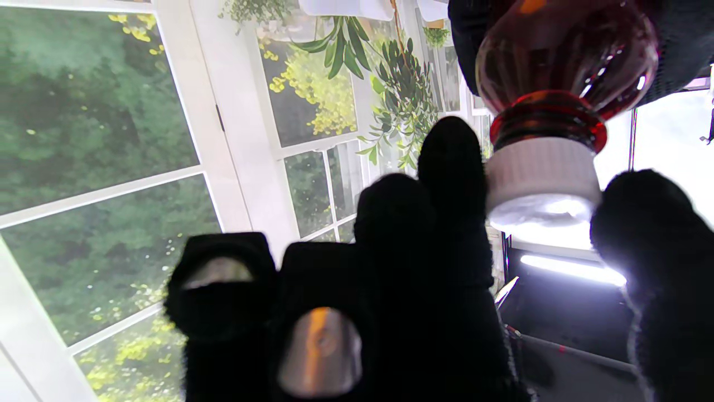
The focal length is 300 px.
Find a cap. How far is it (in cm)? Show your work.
Position in the image: (541, 173)
Edges: (537, 137), (546, 227)
Size in the image = sqrt((546 - 537)**2 + (227 - 137)**2) = 90 px
Real size ~ 3.2 cm
Distance from the camera = focal length * real size / size in the image = 300 * 3.2 / 90 = 10.7 cm
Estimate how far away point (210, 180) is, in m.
0.45
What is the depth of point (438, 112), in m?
0.96
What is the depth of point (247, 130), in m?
0.48
